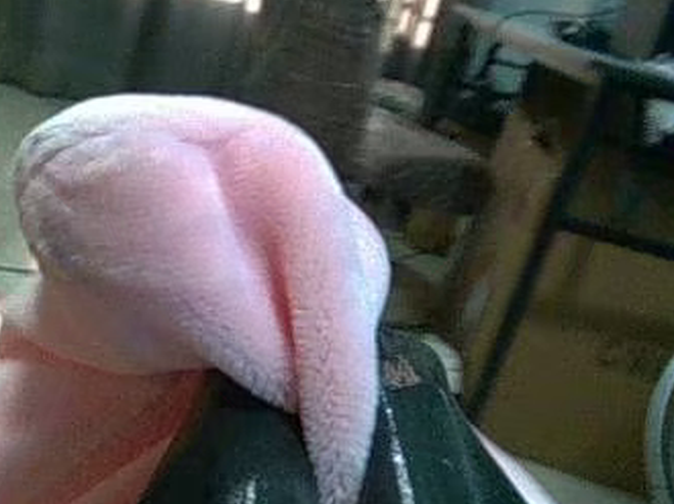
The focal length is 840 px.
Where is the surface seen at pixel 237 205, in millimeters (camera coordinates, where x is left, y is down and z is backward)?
(9, -4, -79)

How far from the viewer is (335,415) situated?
69 mm

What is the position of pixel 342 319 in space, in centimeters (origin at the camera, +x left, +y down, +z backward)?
(0.0, 0.6, -7.4)

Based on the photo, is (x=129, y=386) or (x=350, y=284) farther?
(x=129, y=386)

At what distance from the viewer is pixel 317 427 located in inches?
2.71

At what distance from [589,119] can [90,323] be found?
1162 millimetres

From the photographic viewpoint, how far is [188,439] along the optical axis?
69 millimetres

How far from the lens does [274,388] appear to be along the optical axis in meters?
0.071

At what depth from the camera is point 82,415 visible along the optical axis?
0.104 meters

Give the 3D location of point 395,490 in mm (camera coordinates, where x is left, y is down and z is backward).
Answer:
(-4, 18, -64)

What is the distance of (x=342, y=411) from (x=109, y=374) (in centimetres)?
4.1

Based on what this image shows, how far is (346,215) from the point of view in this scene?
80 mm

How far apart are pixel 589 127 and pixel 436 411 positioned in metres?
1.167

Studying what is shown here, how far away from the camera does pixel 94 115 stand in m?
0.091

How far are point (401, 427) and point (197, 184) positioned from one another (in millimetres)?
29

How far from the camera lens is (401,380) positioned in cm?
7.7

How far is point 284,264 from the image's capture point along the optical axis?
0.076 metres

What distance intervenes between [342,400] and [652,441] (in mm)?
1194

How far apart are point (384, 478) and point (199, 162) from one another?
0.111 ft
